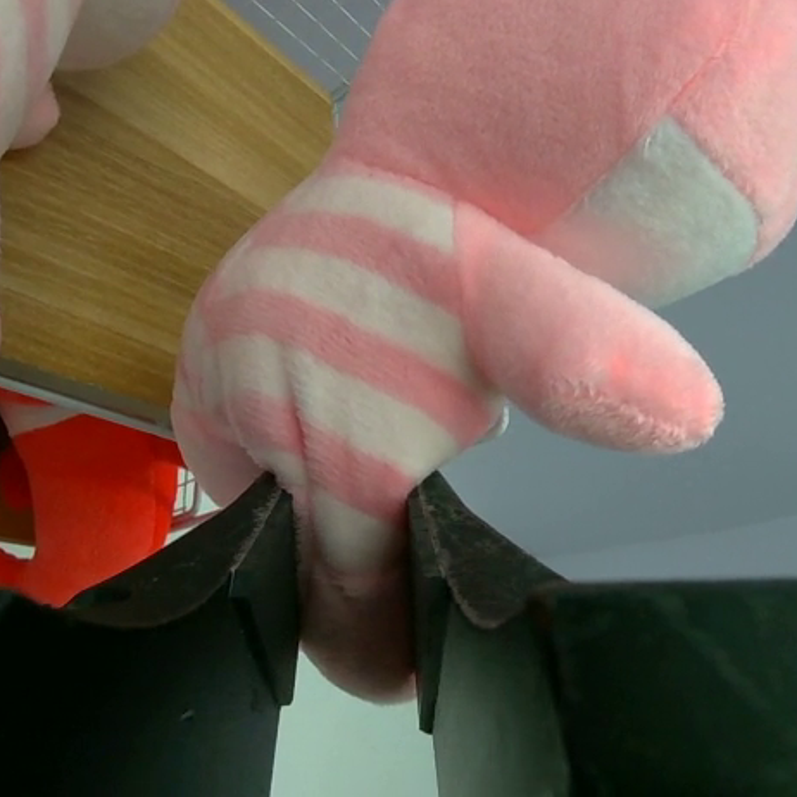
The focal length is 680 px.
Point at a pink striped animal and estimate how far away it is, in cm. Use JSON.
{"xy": [571, 149], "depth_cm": 10.6}
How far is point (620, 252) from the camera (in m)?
0.115
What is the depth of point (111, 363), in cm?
18.7
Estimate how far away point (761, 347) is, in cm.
57.8
